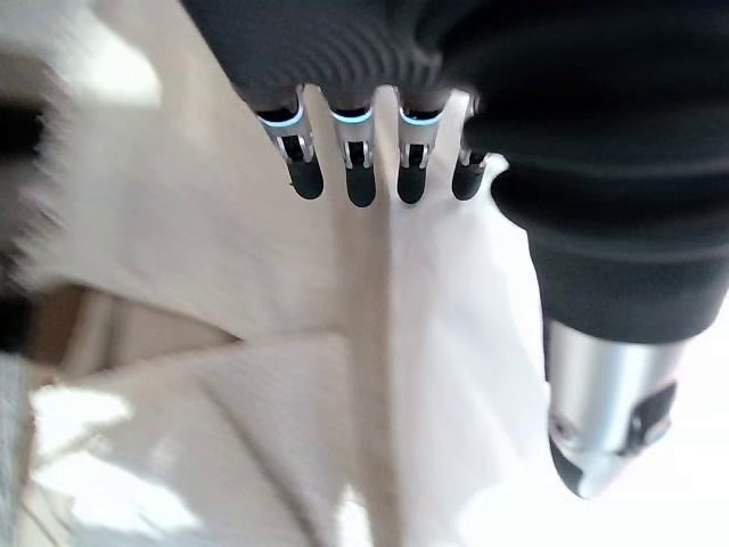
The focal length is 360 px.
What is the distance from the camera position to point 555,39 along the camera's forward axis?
0.156ft

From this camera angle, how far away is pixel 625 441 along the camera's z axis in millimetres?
80

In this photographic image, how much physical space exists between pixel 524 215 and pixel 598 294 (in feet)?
0.066

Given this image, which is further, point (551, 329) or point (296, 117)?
point (296, 117)

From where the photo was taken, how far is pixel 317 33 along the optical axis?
0.067 metres

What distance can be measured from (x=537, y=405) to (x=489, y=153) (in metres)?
0.161

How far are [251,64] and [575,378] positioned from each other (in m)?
0.099

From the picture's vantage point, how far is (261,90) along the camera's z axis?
90mm

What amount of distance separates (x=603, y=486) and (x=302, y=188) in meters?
0.146

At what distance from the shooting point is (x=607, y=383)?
2.93 inches

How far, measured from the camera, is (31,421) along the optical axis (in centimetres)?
20.8

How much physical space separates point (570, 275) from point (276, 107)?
97 mm

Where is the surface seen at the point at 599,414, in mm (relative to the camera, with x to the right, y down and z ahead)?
(50, 27, 79)

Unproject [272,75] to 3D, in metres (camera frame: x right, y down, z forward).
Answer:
(-0.023, -0.050, 0.081)

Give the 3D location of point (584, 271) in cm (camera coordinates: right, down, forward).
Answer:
(3.9, -0.4, 6.7)

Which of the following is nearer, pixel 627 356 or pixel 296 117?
pixel 627 356

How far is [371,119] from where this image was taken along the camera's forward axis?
135mm

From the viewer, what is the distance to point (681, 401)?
179 millimetres

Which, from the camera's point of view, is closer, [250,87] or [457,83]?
[457,83]

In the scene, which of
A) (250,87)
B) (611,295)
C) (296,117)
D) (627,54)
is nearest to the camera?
(627,54)

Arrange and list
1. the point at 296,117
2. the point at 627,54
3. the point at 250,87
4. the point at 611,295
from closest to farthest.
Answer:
the point at 627,54, the point at 611,295, the point at 250,87, the point at 296,117

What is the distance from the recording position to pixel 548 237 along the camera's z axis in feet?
0.216

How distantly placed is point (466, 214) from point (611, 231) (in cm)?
15.1
